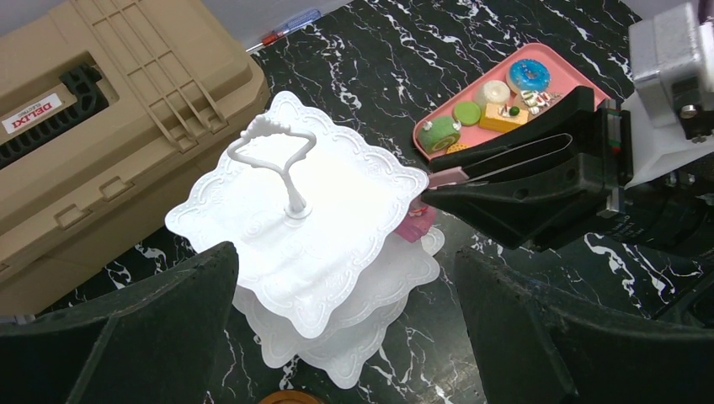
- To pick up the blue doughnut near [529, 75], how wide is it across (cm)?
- Approximately 6.7 cm.
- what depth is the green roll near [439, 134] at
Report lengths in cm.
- Approximately 53.5 cm.
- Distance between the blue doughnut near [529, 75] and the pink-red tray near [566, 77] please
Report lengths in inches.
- Approximately 3.3 in.
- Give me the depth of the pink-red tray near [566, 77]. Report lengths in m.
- Approximately 0.614 m.
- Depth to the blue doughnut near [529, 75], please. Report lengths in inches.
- Approximately 23.0 in.
